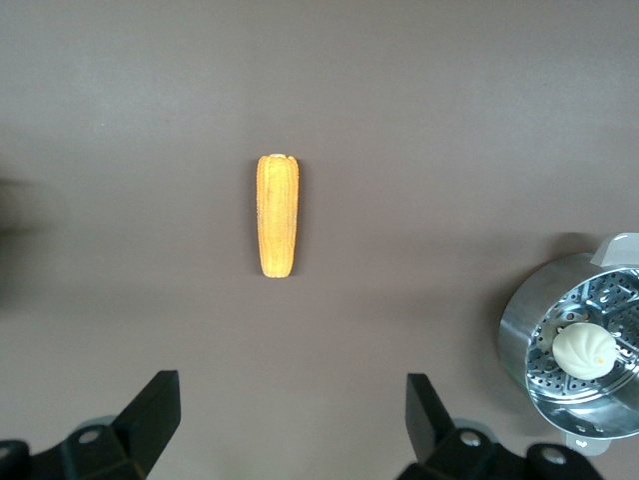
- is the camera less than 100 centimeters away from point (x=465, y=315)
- yes
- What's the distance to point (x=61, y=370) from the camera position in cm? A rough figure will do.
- about 56 centimeters
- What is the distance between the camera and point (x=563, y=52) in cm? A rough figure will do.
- about 48 centimeters
